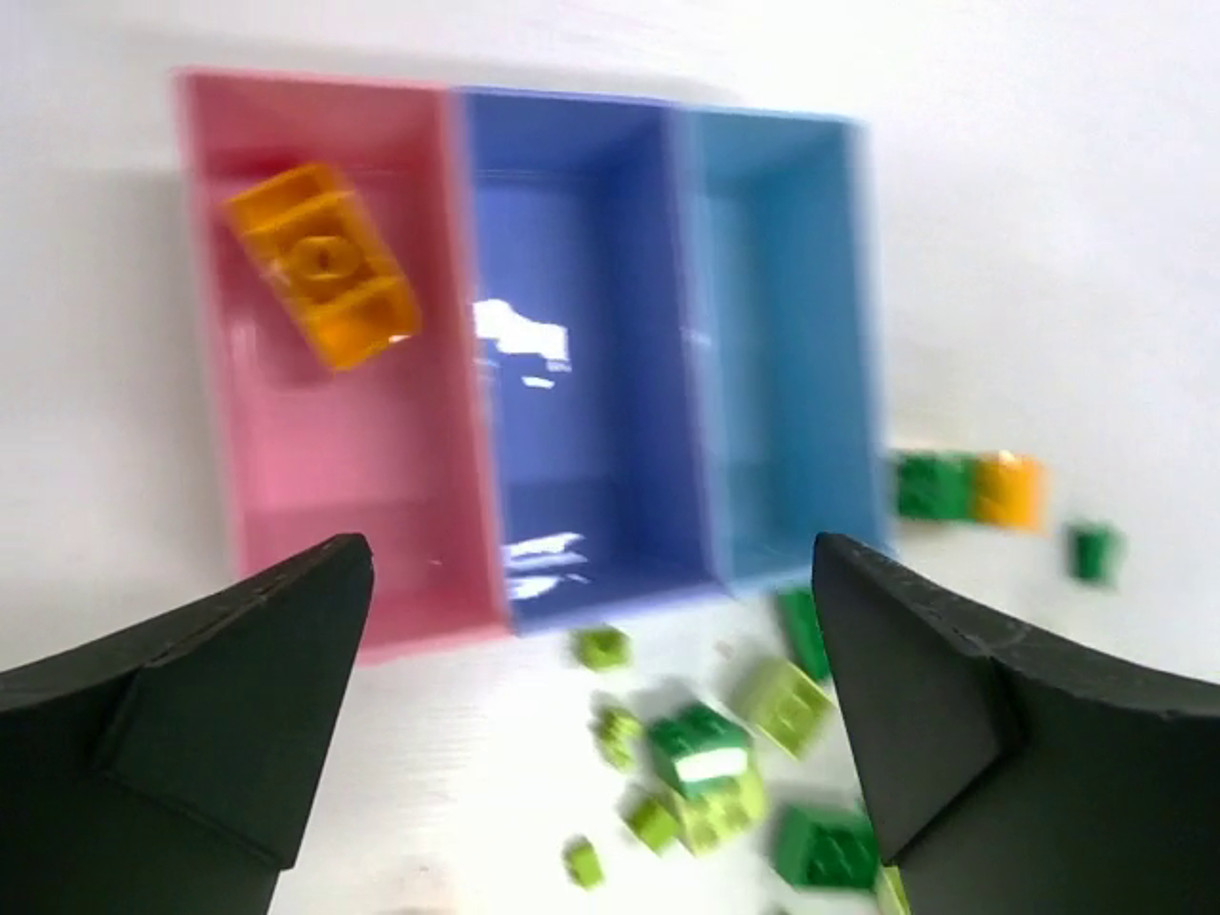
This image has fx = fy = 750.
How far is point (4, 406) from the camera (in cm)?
24.0
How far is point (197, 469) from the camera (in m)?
0.26
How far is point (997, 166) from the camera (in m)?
0.39
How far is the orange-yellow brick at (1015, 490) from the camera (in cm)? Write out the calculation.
True size ≈ 3.0 cm
Opposite edges: (974, 485), (1044, 494)
Size in pixels = sqrt((1044 - 974)^2 + (494 - 485)^2) = 71 px
Distance = focal length * true size / size in pixels = 750 * 3.0 / 71 = 31.7 cm
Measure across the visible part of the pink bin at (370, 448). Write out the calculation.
True size ≈ 16.5 cm
Opposite edges: (315, 81), (382, 659)
Size in pixels = sqrt((382 - 315)^2 + (659 - 81)^2) = 582 px
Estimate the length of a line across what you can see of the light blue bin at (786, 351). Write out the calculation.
True size ≈ 16.7 cm
Opposite edges: (766, 115), (804, 585)
Size in pixels = sqrt((804 - 766)^2 + (585 - 115)^2) = 472 px
